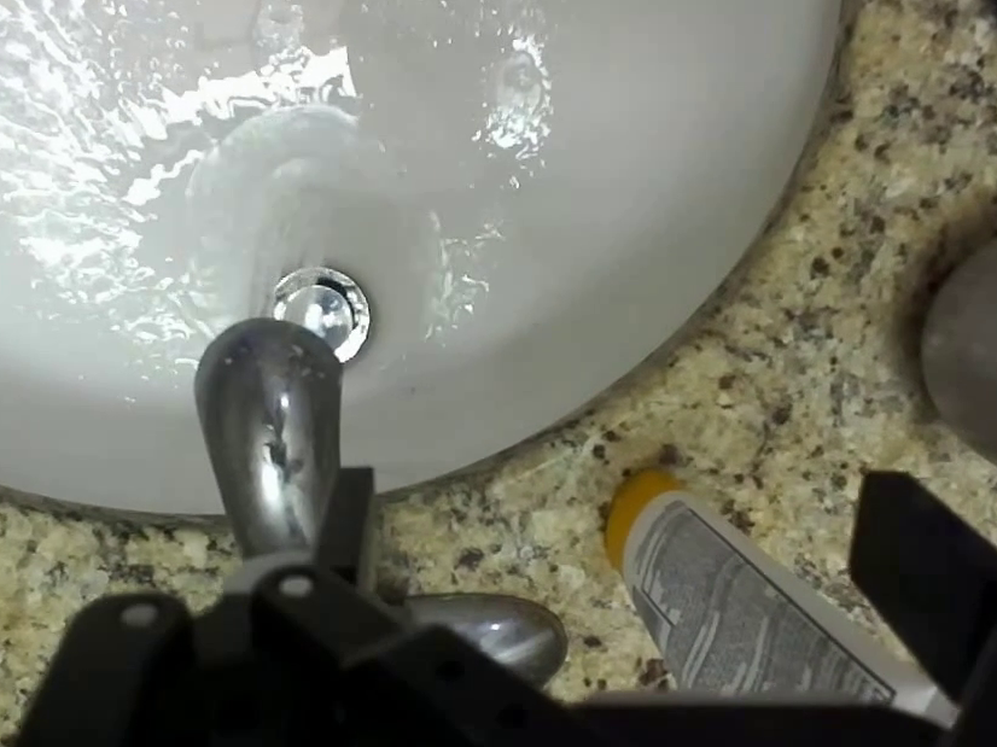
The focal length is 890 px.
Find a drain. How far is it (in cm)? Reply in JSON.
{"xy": [318, 296], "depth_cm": 30.5}
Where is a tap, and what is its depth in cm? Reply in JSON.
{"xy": [269, 368], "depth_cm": 23.6}
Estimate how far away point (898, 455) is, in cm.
32.5
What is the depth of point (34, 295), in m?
0.302
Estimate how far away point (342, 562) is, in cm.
12.5
